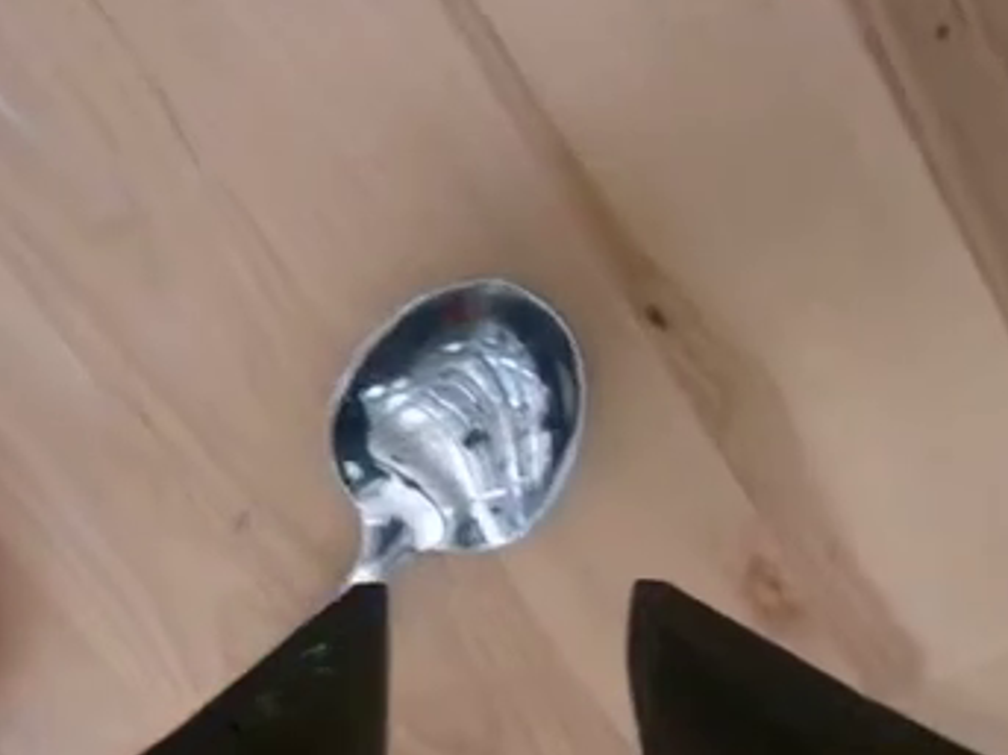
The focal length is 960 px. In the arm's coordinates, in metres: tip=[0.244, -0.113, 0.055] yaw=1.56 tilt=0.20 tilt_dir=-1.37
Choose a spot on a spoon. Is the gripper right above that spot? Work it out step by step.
Spoon: pixel (456, 424)
Where the gripper would land: (574, 429)
Gap right in the image: about -0.020 m
Gap up in the image: about 0.001 m
Image right, in the arm's axes = (cos(yaw), sin(yaw)) = (cos(1.56), sin(1.56)) = (0.011, 1.000)
Image up, in the arm's axes = (-sin(yaw), cos(yaw)) = (-1.000, 0.011)
Move = gap right * image right + gap up * image up = -0.020 * (0.011, 1.000) + 0.001 * (-1.000, 0.011) = (-0.001, -0.020) m
New position = tip + move = (0.244, -0.113) + (-0.001, -0.020) = (0.243, -0.133) m
Distance to move = sqrt((-0.001)^2 + (-0.020)^2) = 0.02002 m
Lined up (within 0.02 m)? 0.02002 >= 0.02, so no
